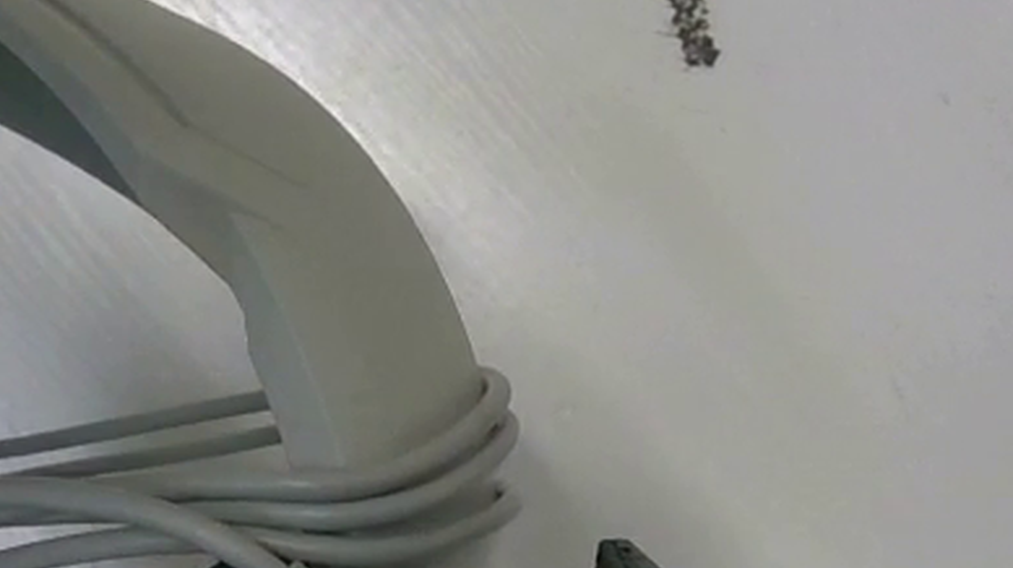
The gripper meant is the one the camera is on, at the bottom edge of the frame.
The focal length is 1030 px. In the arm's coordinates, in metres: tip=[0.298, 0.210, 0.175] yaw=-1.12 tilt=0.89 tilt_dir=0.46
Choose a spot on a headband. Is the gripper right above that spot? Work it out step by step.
Headband: pixel (209, 136)
Where the gripper would land: (438, 559)
Error right in the image: about -0.029 m
Error up in the image: about 0.057 m
Image right, in the arm's axes = (cos(yaw), sin(yaw)) = (cos(-1.12), sin(-1.12)) = (0.436, -0.900)
Image up, in the arm's axes = (-sin(yaw), cos(yaw)) = (0.900, 0.436)
Move = error right * image right + error up * image up = -0.029 * (0.436, -0.900) + 0.057 * (0.900, 0.436) = (0.039, 0.051) m
Target = tip + move = (0.298, 0.210) + (0.039, 0.051) = (0.337, 0.261) m
Length of the move = sqrt(0.039^2 + 0.051^2) = 0.064 m
Lined up (within 0.02 m)? 0.064 >= 0.02, so no
